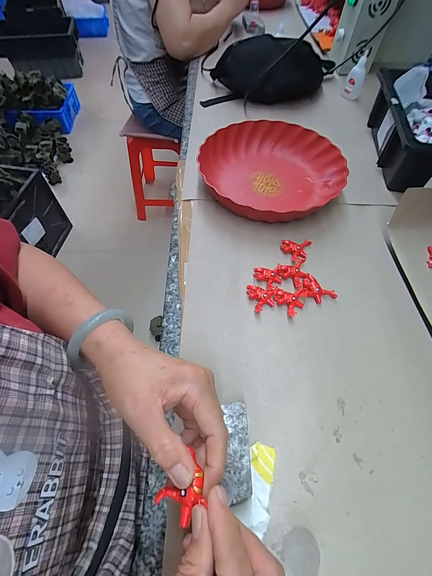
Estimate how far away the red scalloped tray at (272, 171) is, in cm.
46.8
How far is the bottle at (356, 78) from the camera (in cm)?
65.2
